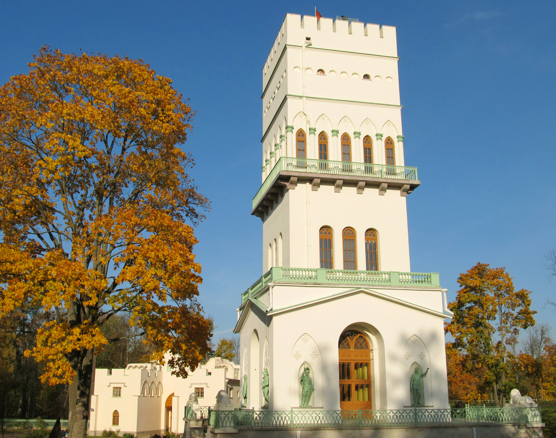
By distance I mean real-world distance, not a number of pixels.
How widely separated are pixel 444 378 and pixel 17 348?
44.0 m

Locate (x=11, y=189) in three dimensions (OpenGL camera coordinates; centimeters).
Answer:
(-816, 89, -1598)

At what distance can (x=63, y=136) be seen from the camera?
52.6 ft

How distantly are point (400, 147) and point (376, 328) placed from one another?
9.23 meters

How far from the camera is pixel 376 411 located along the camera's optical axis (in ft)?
63.9

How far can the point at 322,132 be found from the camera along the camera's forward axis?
24875 millimetres

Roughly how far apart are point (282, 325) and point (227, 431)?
4.45m

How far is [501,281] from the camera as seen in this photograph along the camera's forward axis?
3269cm

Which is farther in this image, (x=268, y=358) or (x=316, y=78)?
(x=316, y=78)

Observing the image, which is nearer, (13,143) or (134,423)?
(13,143)

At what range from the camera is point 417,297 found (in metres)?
21.3

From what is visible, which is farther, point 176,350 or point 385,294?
point 385,294

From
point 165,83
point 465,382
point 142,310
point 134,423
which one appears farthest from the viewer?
point 465,382

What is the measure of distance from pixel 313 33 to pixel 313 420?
18.0 meters

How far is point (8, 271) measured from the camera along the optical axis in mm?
14391

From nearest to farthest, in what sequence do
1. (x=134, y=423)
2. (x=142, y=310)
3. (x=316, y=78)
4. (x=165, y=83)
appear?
(x=142, y=310), (x=165, y=83), (x=316, y=78), (x=134, y=423)

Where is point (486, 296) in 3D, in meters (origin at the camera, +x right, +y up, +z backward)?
(12.99, -4.86, -32.56)

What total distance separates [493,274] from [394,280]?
14508 mm

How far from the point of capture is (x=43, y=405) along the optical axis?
165 ft

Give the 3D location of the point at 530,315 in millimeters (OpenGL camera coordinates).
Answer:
(15485, -5930, -32000)

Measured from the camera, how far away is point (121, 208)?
16.4 meters

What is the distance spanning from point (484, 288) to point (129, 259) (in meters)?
24.6

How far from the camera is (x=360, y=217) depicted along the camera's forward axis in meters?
23.4
